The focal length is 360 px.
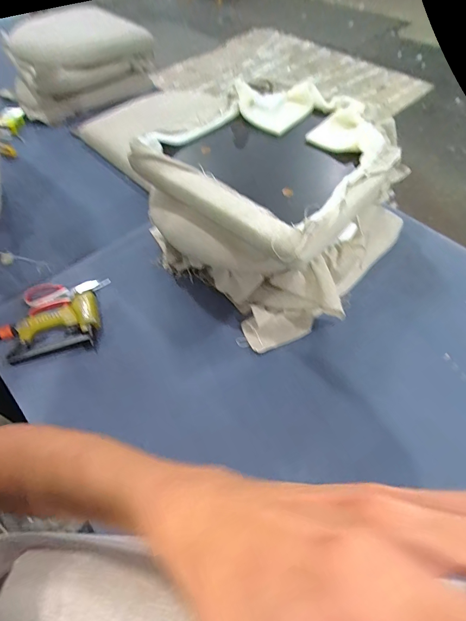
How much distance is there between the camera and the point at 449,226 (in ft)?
6.760

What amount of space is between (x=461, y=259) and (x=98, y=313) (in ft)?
3.020

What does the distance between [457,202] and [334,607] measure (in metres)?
2.563

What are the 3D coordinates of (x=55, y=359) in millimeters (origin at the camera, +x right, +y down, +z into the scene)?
(-388, 107, 789)

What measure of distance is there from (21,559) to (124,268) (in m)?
0.715

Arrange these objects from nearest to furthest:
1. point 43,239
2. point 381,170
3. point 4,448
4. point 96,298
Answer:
1. point 4,448
2. point 381,170
3. point 96,298
4. point 43,239

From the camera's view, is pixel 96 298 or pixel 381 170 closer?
pixel 381 170

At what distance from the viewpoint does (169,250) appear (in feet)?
2.739

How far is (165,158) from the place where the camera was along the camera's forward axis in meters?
0.702

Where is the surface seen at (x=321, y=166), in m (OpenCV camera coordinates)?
(0.198, -0.320, 0.807)

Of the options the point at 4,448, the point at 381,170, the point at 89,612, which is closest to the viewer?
the point at 89,612

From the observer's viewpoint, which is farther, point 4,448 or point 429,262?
point 429,262

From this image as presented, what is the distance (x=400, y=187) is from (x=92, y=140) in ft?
5.818

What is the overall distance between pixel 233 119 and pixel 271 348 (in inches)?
20.28

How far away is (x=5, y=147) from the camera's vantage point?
1.481 metres

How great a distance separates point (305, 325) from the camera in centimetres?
81.4

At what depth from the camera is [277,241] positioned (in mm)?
601

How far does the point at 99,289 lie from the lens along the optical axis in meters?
0.887

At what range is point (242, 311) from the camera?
0.821 m

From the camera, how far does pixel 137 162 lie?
0.706 meters

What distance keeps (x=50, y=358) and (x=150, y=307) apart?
0.787 feet

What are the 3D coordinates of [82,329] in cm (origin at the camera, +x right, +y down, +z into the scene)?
(-33.2, 4.2, 79.8)

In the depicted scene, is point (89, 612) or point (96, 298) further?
point (96, 298)
